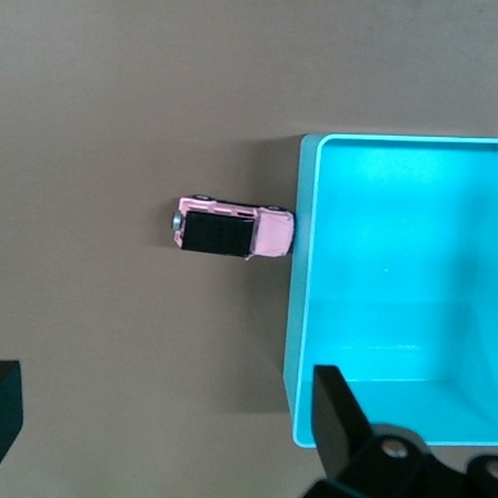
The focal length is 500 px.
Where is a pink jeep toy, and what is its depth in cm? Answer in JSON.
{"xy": [208, 225], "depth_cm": 50.9}
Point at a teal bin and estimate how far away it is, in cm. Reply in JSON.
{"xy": [426, 236], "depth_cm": 56.8}
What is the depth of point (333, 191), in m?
0.552
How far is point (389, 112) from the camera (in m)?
0.535
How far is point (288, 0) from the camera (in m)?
0.505
